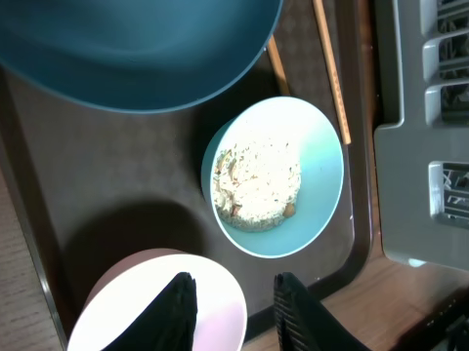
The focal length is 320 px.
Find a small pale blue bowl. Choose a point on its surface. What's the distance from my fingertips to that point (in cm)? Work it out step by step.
Where the fingertips would meet: pixel (228, 288), depth ~ 9.5 cm
Small pale blue bowl: pixel (282, 116), depth ~ 25.1 cm
Ahead = object depth - fingertip depth = 25.1 - 9.5 = 15.6 cm
Right of the fingertips ~ 4.1 cm
Down from the fingertips ~ -8.1 cm
Distance = sqrt(ahead**2 + right**2 + down**2) = sqrt(15.6**2 + 4.1**2 + (-8.1)**2) = 18.0 cm
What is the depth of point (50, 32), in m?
0.19
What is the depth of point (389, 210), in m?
0.35
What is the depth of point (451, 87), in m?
0.27
